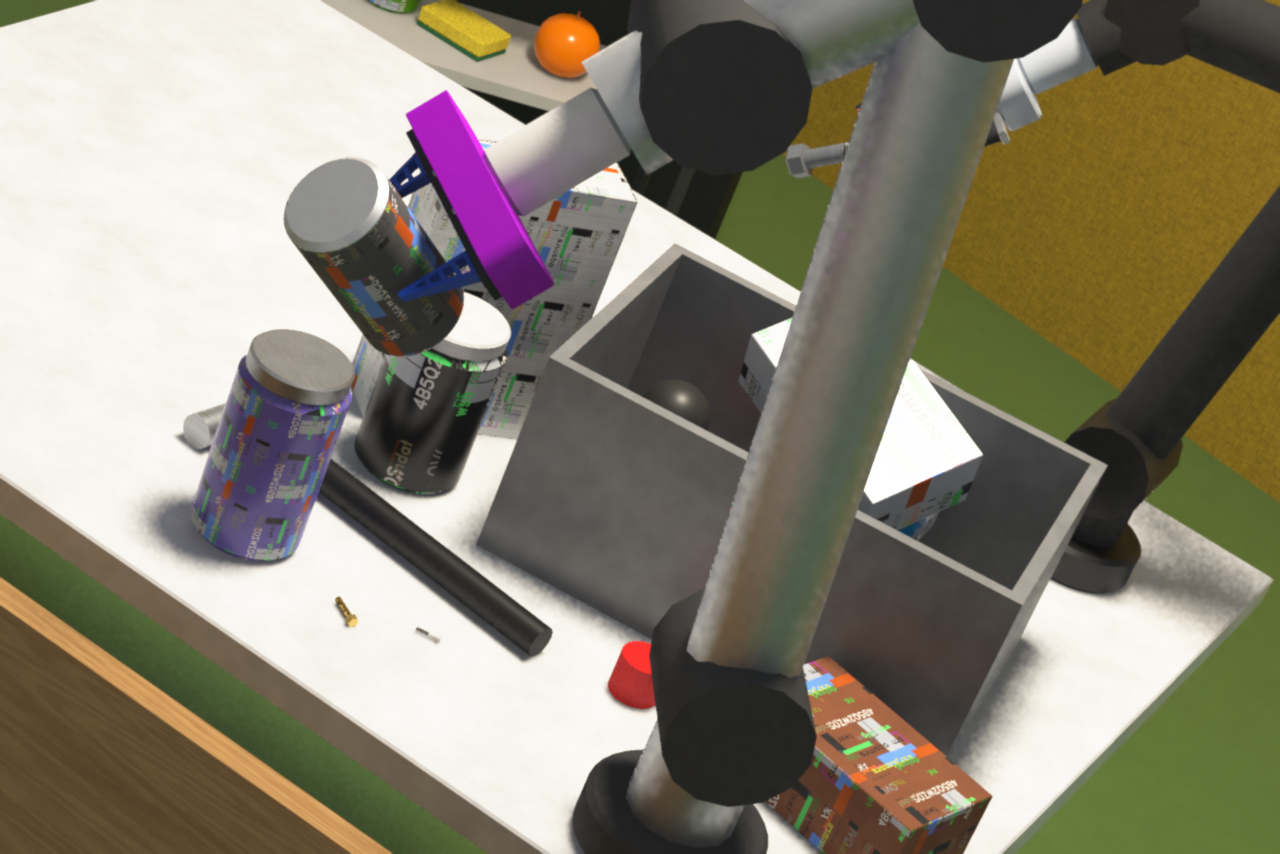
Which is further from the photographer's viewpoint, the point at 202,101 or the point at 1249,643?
the point at 1249,643

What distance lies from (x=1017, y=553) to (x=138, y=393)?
2.262 ft

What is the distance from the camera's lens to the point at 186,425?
2.336 metres

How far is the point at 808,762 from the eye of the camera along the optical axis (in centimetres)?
202.8

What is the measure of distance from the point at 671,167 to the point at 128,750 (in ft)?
9.649

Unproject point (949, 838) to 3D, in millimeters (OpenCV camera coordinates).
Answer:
(213, 283, 2187)

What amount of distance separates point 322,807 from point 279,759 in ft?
6.017

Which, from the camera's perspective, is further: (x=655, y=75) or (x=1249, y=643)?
(x=1249, y=643)

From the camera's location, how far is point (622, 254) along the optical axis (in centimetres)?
283.9

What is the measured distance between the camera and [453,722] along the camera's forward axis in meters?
2.164

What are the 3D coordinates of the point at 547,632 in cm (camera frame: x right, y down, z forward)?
(-6.6, 14.6, 225.5)

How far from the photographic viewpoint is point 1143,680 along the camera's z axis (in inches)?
99.59

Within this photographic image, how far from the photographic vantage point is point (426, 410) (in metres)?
2.344

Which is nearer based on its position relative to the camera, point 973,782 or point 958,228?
point 973,782

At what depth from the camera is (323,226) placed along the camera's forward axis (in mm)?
1813

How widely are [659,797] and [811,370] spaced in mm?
334

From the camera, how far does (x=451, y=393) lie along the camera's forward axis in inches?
92.02
